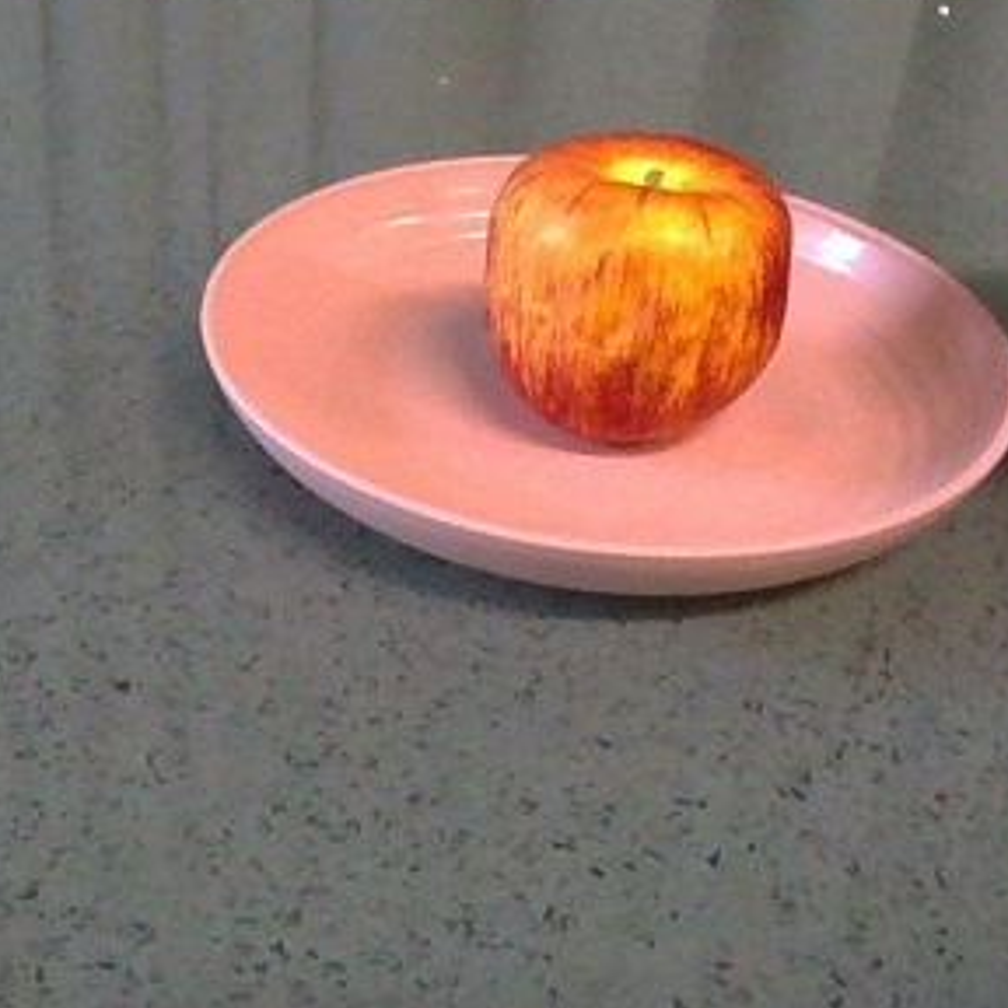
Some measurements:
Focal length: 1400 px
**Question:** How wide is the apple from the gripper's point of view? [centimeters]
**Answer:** 6.5

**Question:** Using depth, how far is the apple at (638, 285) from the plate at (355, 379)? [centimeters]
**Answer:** 8.8

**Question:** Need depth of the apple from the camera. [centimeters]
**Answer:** 29.1

